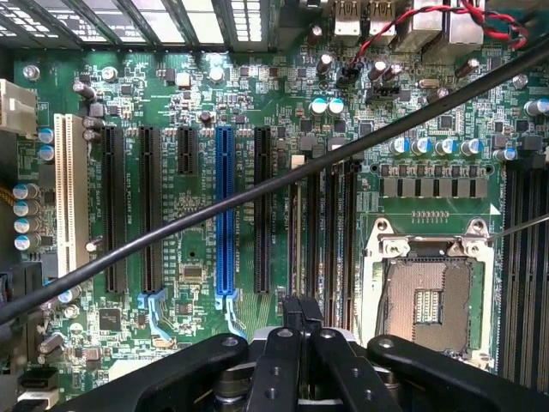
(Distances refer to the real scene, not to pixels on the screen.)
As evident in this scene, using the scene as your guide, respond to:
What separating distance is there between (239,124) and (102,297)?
0.409 feet

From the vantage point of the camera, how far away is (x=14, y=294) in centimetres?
16.6

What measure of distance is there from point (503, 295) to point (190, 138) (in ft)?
0.65

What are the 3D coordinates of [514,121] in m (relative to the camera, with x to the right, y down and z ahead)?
(0.137, -0.051, 0.191)

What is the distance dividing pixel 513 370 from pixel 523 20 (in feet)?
0.65

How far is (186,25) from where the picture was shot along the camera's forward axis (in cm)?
15.8

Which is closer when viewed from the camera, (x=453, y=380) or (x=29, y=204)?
(x=453, y=380)

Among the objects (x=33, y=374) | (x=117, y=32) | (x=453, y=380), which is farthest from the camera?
(x=33, y=374)

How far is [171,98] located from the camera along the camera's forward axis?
7.30 inches

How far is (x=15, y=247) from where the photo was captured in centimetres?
18.5

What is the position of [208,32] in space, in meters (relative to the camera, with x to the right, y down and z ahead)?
(-0.033, -0.088, 0.166)

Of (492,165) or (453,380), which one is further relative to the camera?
(492,165)

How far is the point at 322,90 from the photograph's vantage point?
187mm

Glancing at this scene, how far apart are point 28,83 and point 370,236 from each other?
0.21 m

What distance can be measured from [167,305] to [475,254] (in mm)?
177

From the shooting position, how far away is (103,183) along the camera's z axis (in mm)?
179

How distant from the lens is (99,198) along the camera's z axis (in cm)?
18.7

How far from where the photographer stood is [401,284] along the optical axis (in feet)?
0.63

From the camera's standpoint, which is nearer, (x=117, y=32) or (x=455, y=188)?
(x=117, y=32)

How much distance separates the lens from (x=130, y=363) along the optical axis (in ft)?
0.63

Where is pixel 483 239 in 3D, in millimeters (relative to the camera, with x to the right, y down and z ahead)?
(118, 17, 189)

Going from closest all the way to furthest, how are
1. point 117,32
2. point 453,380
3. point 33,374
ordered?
point 453,380 < point 117,32 < point 33,374

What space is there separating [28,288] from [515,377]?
11.00 inches
